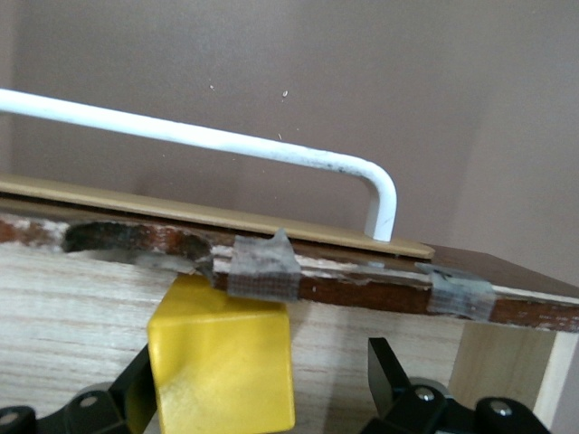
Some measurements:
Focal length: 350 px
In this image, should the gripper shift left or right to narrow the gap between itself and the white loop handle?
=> Left.
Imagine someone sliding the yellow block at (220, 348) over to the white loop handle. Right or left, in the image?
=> Left.
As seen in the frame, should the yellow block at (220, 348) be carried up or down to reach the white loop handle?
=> Up.
